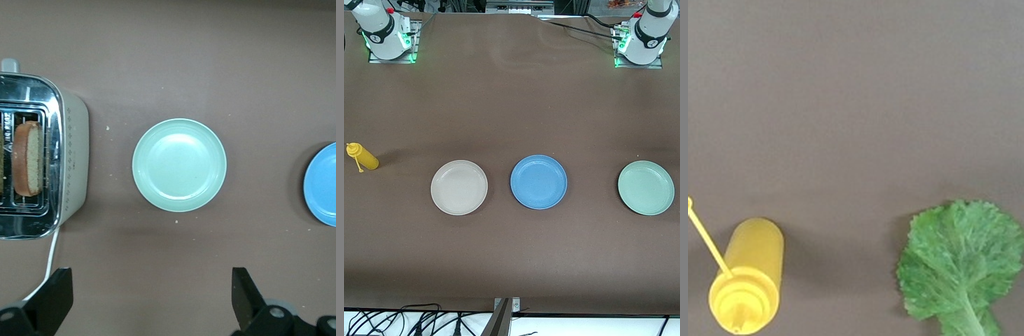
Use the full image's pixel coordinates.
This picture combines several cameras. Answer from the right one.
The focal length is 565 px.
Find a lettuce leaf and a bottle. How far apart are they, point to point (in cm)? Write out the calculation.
Lettuce leaf: pixel (962, 278), depth ≈ 49.6 cm
Bottle: pixel (746, 278), depth ≈ 37.4 cm
Gap in the image plane ≈ 18.1 cm
Depth gap = 49.6 − 37.4 = 12.2 cm
Distance = √(gap in the image plane² + depth gap²) = √(18.1² + 12.2²) = 21.8 cm
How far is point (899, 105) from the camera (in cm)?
49.3
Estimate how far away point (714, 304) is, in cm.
37.2
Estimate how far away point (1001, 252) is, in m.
0.501
